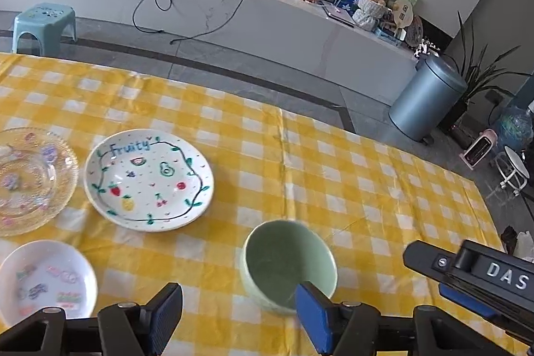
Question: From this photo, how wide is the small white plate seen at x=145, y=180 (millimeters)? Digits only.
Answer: 144

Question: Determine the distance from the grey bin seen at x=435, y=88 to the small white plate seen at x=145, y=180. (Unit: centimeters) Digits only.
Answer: 146.4

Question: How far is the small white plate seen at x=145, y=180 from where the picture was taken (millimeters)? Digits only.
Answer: 370

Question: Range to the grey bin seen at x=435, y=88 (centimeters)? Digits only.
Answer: 131.1

